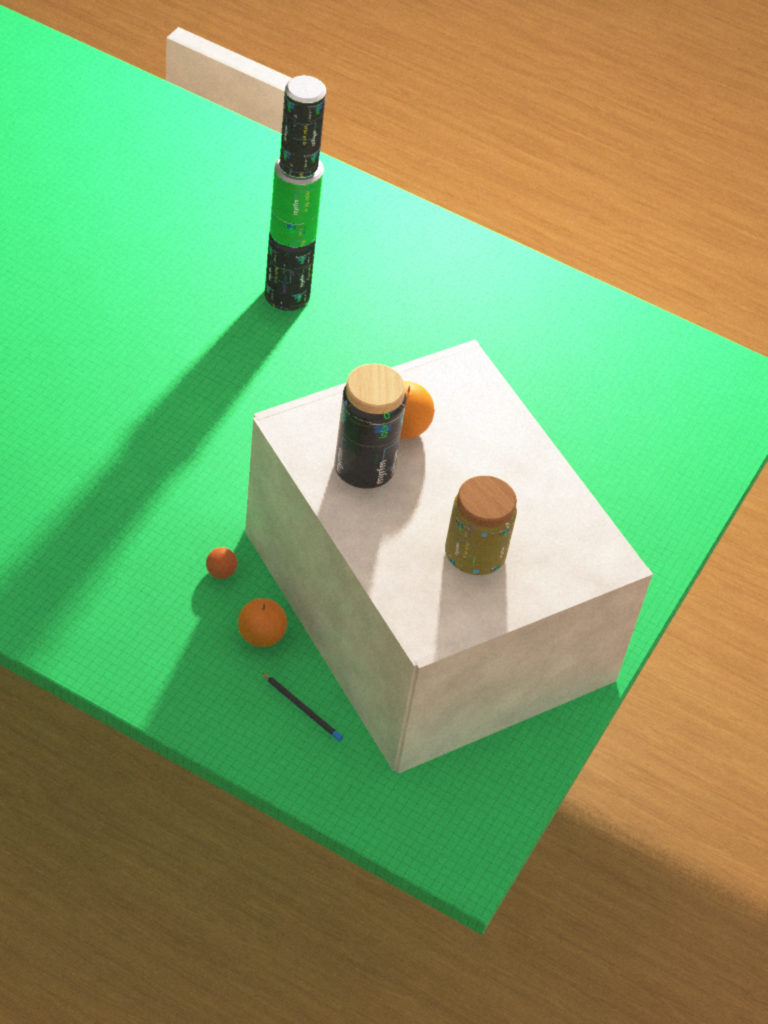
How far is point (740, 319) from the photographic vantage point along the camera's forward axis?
3.983m

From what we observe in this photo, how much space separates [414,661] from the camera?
7.052 ft

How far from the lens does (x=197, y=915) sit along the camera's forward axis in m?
3.023

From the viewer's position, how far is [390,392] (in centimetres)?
219.9

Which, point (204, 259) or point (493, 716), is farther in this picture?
point (204, 259)

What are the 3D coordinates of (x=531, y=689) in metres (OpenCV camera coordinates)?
(0.176, 0.211, 2.326)

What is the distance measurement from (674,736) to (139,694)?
1263 mm

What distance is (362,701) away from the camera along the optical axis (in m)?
2.332

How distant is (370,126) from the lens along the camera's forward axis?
4248mm

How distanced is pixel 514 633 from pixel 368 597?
0.169 metres

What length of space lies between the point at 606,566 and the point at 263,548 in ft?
1.521

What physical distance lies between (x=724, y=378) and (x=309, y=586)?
763mm

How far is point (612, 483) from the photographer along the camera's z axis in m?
2.636

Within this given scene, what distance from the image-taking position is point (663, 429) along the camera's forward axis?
2.708 m

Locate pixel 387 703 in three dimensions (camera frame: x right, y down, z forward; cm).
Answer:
(0.4, 22.2, 225.9)

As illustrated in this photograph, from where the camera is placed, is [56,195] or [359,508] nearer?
[359,508]

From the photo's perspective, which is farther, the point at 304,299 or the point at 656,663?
the point at 656,663
